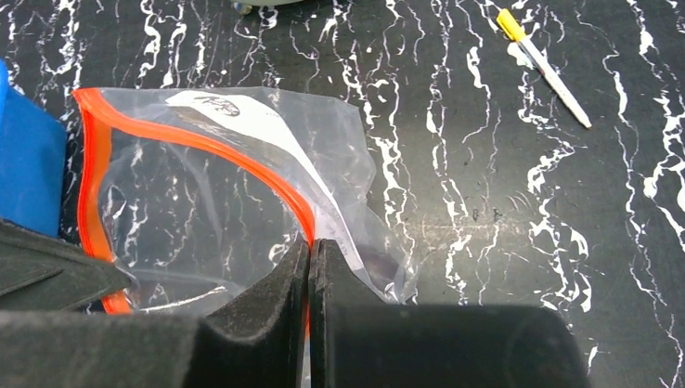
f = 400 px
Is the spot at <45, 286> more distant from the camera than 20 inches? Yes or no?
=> No.
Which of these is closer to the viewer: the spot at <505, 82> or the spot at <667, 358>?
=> The spot at <667, 358>.
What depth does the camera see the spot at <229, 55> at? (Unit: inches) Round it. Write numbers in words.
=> Twenty-one inches.
